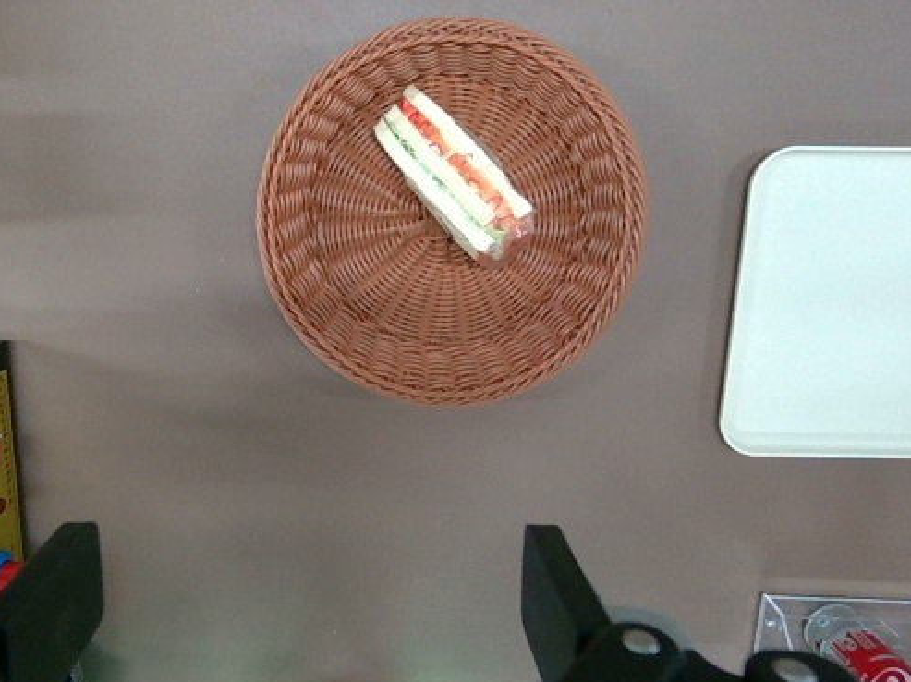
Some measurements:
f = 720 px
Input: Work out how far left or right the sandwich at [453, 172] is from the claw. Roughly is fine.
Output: 7 cm to the right to line up with the sandwich at [453, 172].
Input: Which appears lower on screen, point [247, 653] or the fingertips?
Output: Point [247, 653] is lower in the image.
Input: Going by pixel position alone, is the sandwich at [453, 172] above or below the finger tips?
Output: In the image, the sandwich at [453, 172] is above the finger tips.
